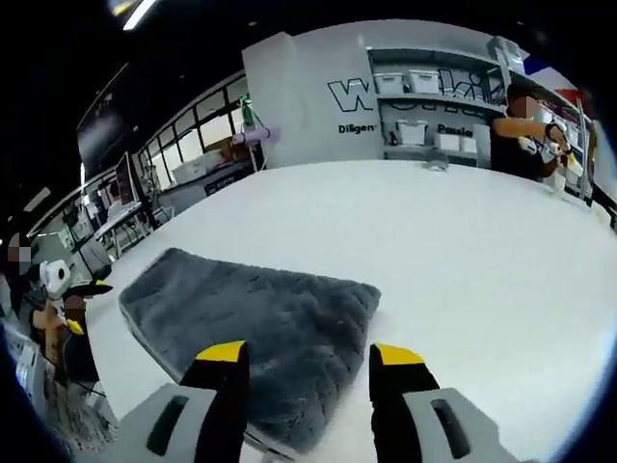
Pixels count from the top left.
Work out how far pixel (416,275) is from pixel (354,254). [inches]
Straight line: 3.9 in.
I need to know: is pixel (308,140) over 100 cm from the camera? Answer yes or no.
yes
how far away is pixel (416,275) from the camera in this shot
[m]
Looks like 0.234 m.
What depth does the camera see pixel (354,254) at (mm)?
Pixel (354,254) sits about 299 mm away.
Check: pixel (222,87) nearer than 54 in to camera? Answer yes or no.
no
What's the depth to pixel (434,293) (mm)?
Roughly 203 mm.
